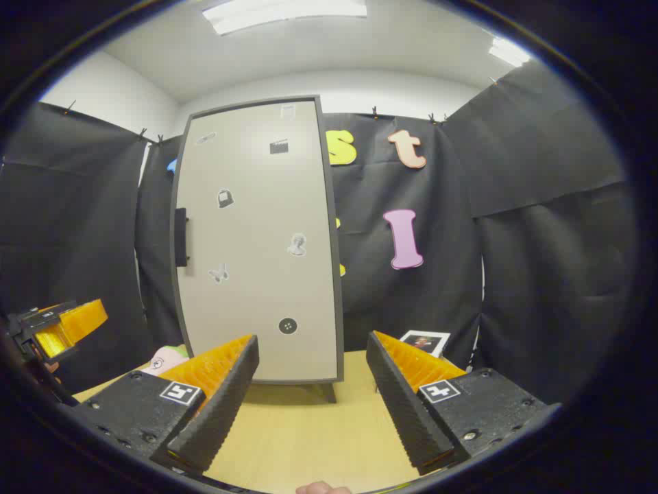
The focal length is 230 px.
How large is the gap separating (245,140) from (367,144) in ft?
2.693

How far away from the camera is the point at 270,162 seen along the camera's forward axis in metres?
0.492

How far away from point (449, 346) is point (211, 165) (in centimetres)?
140.1

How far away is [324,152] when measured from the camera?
20.06 inches

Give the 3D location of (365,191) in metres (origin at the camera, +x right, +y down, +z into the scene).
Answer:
(0.189, -0.315, 1.074)

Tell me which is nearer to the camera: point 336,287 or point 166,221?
point 336,287

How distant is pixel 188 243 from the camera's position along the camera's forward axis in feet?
1.485

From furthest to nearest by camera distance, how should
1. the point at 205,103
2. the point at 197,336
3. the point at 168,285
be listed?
1. the point at 205,103
2. the point at 168,285
3. the point at 197,336

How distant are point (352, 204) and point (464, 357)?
1.191 metres

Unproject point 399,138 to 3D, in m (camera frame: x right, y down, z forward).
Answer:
(0.417, -0.699, 1.081)

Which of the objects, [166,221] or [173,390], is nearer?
[173,390]

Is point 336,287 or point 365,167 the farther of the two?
point 365,167

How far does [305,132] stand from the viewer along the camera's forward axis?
1.681 feet

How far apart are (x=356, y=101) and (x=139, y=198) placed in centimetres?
156.9

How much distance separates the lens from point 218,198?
1.541 ft

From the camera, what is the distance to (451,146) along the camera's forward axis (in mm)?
1030

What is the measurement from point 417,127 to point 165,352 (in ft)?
5.825

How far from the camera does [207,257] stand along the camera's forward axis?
17.98 inches

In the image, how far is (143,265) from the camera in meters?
0.940

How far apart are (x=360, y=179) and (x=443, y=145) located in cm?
59.5

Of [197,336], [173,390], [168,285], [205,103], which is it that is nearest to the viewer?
[173,390]

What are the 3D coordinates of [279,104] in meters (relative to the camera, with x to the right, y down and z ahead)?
(-0.131, -0.480, 0.512)

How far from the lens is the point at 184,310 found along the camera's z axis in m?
0.432
